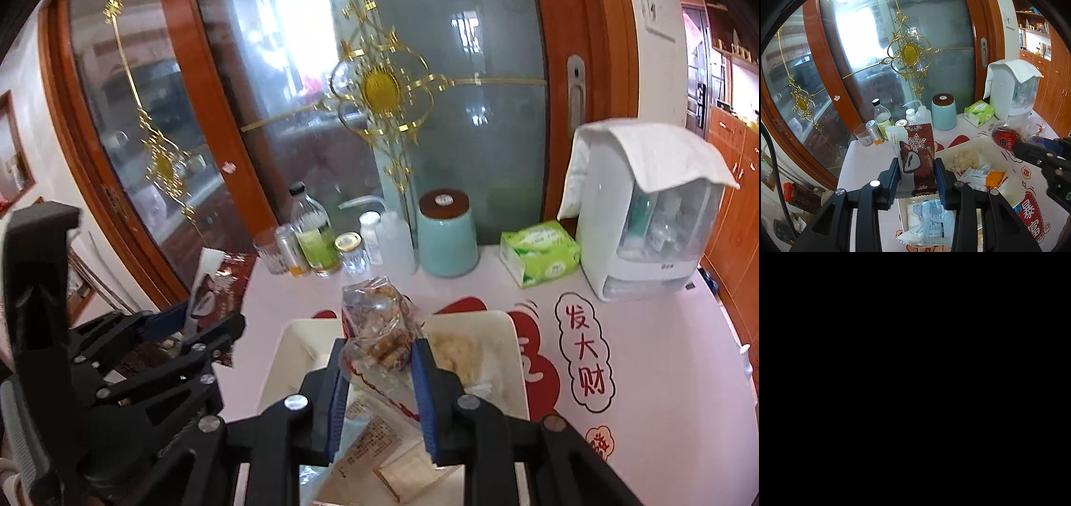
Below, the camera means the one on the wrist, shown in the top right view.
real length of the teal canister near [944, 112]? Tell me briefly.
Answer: About 159 mm, I think.
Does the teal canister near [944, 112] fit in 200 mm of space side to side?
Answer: yes
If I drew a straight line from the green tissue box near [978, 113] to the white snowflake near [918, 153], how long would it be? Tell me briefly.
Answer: I get 452 mm.
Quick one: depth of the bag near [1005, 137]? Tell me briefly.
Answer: Roughly 102 mm.
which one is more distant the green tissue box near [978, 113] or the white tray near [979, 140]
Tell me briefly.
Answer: The green tissue box is deeper.
